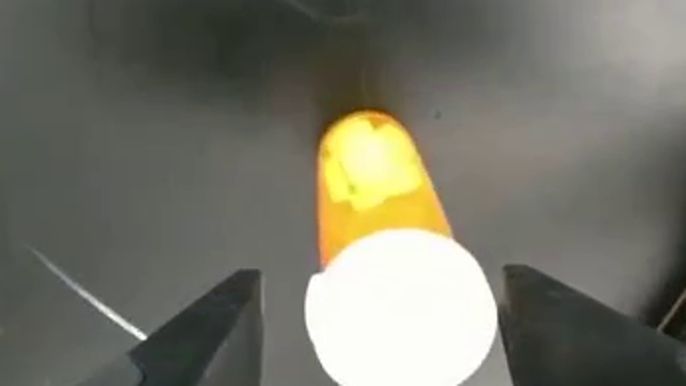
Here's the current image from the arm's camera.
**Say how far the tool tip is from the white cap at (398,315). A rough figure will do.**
0.02 m.

